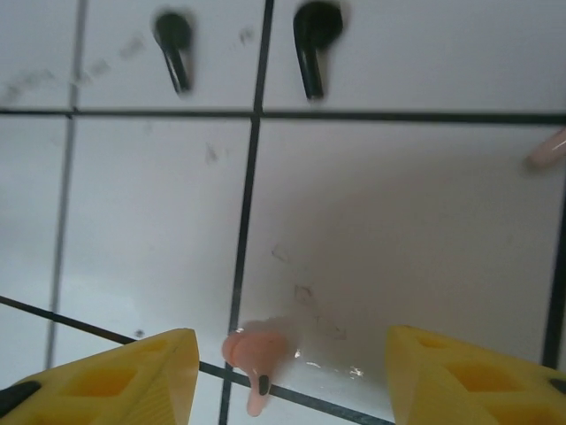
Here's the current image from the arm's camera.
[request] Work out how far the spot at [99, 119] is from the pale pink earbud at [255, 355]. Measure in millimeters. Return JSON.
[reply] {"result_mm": 126}
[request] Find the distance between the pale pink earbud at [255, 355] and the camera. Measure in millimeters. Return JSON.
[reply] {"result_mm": 126}
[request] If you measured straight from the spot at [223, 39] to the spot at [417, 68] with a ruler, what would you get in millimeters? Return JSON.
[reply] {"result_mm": 75}
